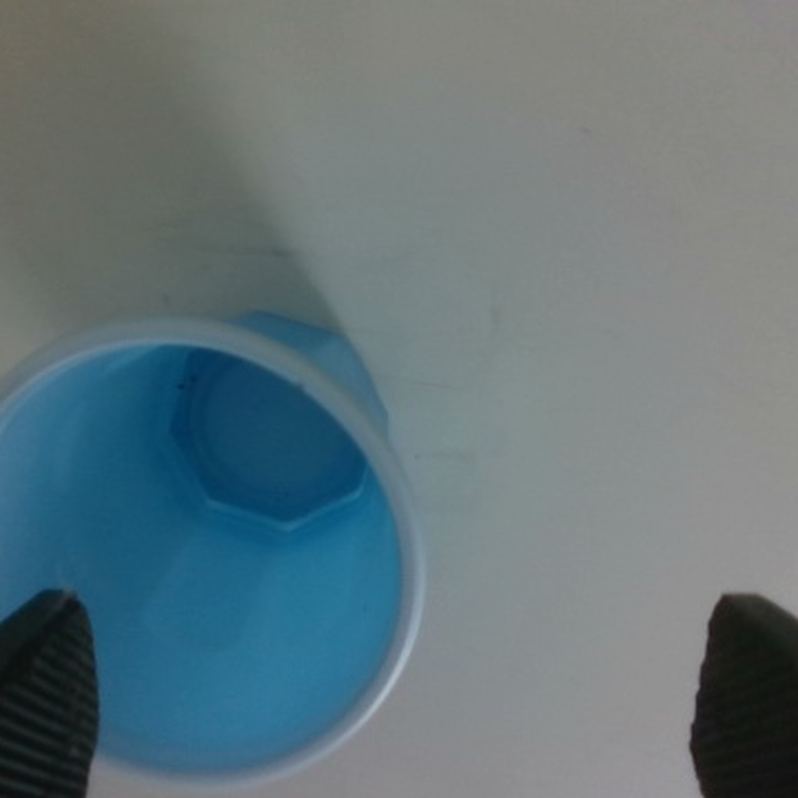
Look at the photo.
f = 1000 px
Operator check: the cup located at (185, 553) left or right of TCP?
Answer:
left
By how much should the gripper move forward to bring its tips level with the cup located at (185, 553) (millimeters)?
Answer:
79
